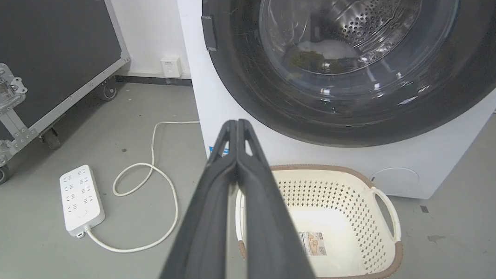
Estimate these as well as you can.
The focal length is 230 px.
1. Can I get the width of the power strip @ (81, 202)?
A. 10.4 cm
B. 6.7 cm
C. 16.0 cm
A
